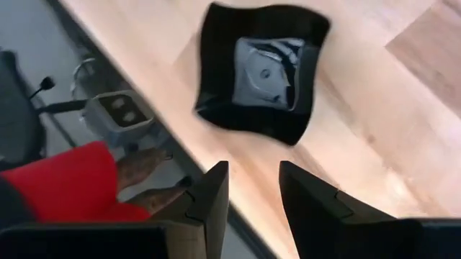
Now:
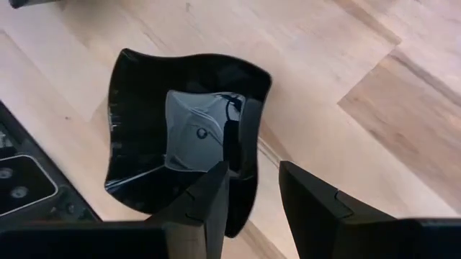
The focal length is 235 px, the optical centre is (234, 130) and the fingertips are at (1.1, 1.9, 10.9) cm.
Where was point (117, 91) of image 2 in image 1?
[206, 36]
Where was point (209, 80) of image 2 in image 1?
[275, 28]
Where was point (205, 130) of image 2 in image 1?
[268, 71]
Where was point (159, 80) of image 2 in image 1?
[234, 28]
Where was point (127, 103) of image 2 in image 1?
[211, 46]
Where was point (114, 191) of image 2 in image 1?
[202, 112]
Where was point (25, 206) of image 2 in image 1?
[133, 125]
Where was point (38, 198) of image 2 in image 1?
[140, 122]
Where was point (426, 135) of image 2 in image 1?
out of view
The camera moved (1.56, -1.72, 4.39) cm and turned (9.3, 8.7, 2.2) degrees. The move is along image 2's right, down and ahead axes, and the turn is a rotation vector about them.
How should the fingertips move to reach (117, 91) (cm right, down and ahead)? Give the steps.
Match in image 1: (206, 36)
Lens distortion: small
Without the rotation = (206, 36) rotated by (-9.3, -8.7, -2.2) degrees = (168, 78)
Parallax in x = 168 - 117 = 51 px
Pixels from centre = 168 - 234 = -66 px
Depth = (focal length * move right - pixels from centre * move ahead) / parallax = (235 * 1.56 - (-66) * 4.39) / 51 = (366.6 - (-289.74)) / 51 = 656.34 / 51 = 12.9 cm
Right of the camera = (x - centre x) * depth / focal length = (117 - 234) * 12.9 / 235 = -6.4 cm
Down from the camera = (y - centre y) * depth / focal length = (91 - 130) * 12.9 / 235 = -2.1 cm
From the fingertips = (right, down, depth) - fingertips = (-6.4, -2.1, 12.9) - (1.1, 1.9, 10.9) = (-7.5, -4.0, 2.0) cm
If I closed now, would that point be between the fingertips? no
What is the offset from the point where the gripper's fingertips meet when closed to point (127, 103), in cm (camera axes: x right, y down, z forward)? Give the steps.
Match in image 1: (211, 46)
Lens distortion: small
Without the rotation = (211, 46) rotated by (-9.3, -8.7, -2.2) degrees = (173, 87)
Parallax in x = 173 - 127 = 46 px
Pixels from centre = 173 - 234 = -61 px
Depth = (focal length * move right - pixels from centre * move ahead) / parallax = (235 * 1.56 - (-61) * 4.39) / 46 = (366.6 - (-267.79)) / 46 = 634.39 / 46 = 13.8 cm
Right of the camera = (x - centre x) * depth / focal length = (127 - 234) * 13.8 / 235 = -6.3 cm
Down from the camera = (y - centre y) * depth / focal length = (103 - 130) * 13.8 / 235 = -1.6 cm
From the fingertips = (right, down, depth) - fingertips = (-6.3, -1.6, 13.8) - (1.1, 1.9, 10.9) = (-7.4, -3.5, 2.9) cm
If I closed now, would that point be between the fingertips? no
